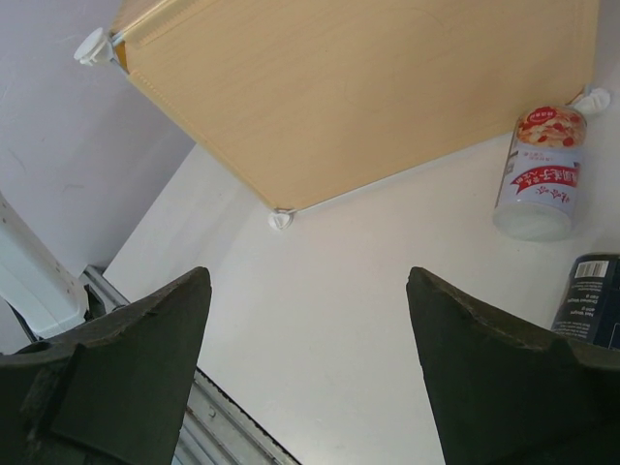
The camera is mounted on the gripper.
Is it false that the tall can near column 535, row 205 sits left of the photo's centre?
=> yes
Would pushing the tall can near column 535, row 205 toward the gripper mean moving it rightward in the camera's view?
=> no
